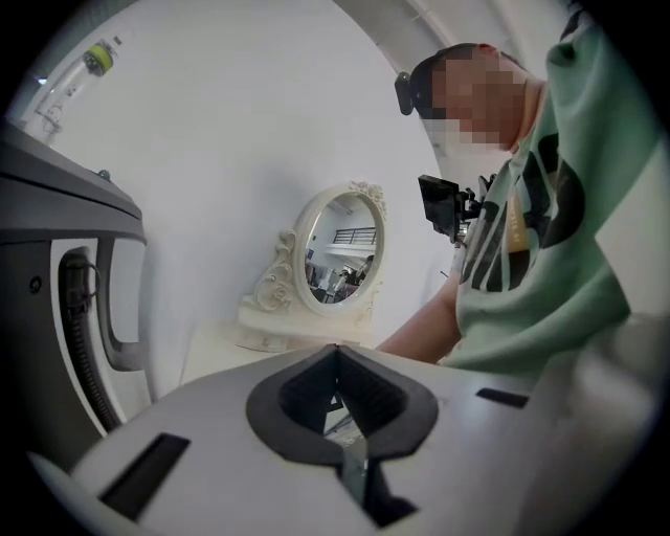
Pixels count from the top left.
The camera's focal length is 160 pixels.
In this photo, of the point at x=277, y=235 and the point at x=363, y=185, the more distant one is the point at x=363, y=185.
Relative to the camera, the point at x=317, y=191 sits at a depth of 640 mm.
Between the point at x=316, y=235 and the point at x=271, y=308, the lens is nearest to the point at x=271, y=308.
